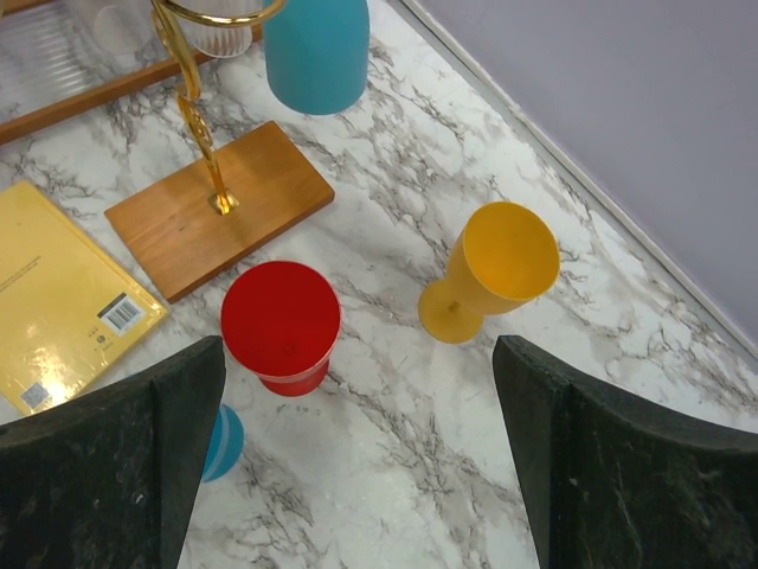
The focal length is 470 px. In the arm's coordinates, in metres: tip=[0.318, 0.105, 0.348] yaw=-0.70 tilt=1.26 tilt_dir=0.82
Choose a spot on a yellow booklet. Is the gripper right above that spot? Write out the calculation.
Yellow booklet: at (75, 311)
Where the gripper would land: (316, 430)
Gap right in the image ≈ -0.235 m
Gap up in the image ≈ 0.107 m
Image right, in the arm's axes = (cos(yaw), sin(yaw)) = (cos(-0.70), sin(-0.70)) = (0.765, -0.644)
Image up, in the arm's axes = (-sin(yaw), cos(yaw)) = (0.644, 0.765)
Move = gap right × image right + gap up × image up = -0.235 × (0.765, -0.644) + 0.107 × (0.644, 0.765) = (-0.111, 0.233) m
New position = tip + move = (0.318, 0.105) + (-0.111, 0.233) = (0.207, 0.338) m
Distance to move = √((-0.111)² + 0.233²) = 0.258 m
Lined up (within 0.02 m)? 0.258 ≥ 0.02, so no
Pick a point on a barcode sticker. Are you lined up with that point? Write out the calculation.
Barcode sticker: at (122, 313)
Where the gripper would land: (316, 430)
Gap right in the image ≈ -0.192 m
Gap up in the image ≈ 0.107 m
Image right, in the arm's axes = (cos(yaw), sin(yaw)) = (cos(-0.70), sin(-0.70)) = (0.765, -0.644)
Image up, in the arm's axes = (-sin(yaw), cos(yaw)) = (0.644, 0.765)
Move = gap right × image right + gap up × image up = -0.192 × (0.765, -0.644) + 0.107 × (0.644, 0.765) = (-0.078, 0.206) m
New position = tip + move = (0.318, 0.105) + (-0.078, 0.206) = (0.240, 0.311) m
Distance to move = √((-0.078)² + 0.206²) = 0.220 m
Lined up (within 0.02 m)? 0.220 ≥ 0.02, so no
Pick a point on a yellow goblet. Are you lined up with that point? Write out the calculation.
Yellow goblet: at (503, 263)
Where the gripper would land: (316, 430)
Gap right in the image ≈ 0.158 m
Gap up in the image ≈ 0.133 m
Image right, in the arm's axes = (cos(yaw), sin(yaw)) = (cos(-0.70), sin(-0.70)) = (0.765, -0.644)
Image up, in the arm's axes = (-sin(yaw), cos(yaw)) = (0.644, 0.765)
Move = gap right × image right + gap up × image up = 0.158 × (0.765, -0.644) + 0.133 × (0.644, 0.765) = (0.207, 0.000) m
New position = tip + move = (0.318, 0.105) + (0.207, 0.000) = (0.525, 0.105) m
Distance to move = √(0.207² + 0.000²) = 0.207 m
Lined up (within 0.02 m)? 0.207 ≥ 0.02, so no
